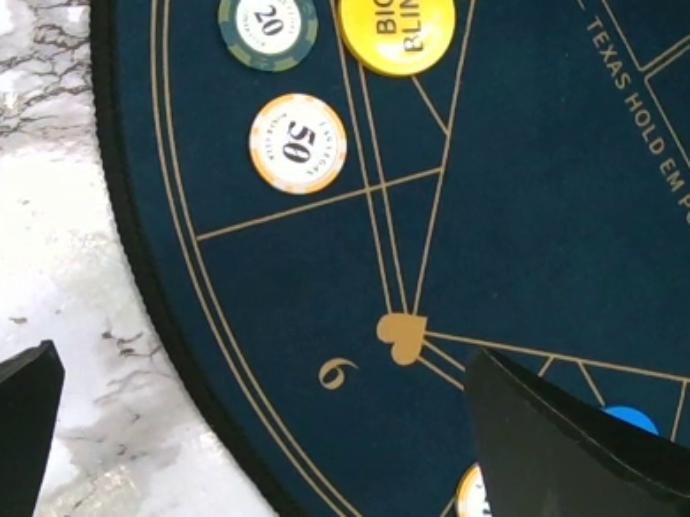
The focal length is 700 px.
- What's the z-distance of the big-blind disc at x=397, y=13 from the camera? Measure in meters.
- approximately 0.291 meters
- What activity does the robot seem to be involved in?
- Handling poker chips, it seems
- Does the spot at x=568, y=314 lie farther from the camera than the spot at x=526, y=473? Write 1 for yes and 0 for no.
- 1
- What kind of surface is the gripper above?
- A dark blue poker mat on marble
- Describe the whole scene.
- A dark blue mat with gold lines and lettering lies on a white, grey-veined marble-look surface. Round chips and a yellow disc rest on the mat, and a blue round object is partly hidden. Two dark gripper fingers reach in from the lower part of the view.
